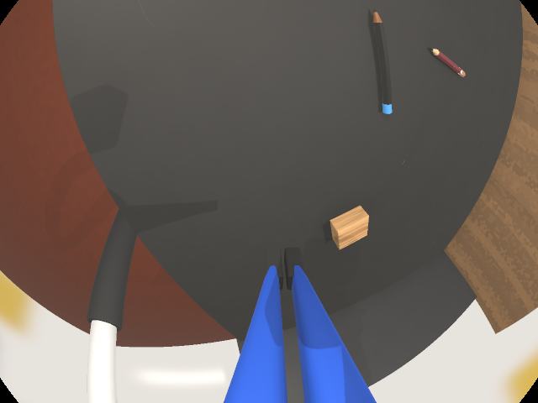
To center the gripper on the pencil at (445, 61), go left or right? Right
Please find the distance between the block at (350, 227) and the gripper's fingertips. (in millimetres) About 147 millimetres
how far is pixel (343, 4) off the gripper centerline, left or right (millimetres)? 52 millimetres right
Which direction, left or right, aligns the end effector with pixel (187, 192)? Left
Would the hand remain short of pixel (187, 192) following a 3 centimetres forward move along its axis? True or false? True
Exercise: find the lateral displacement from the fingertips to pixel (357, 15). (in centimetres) 6.6 centimetres right
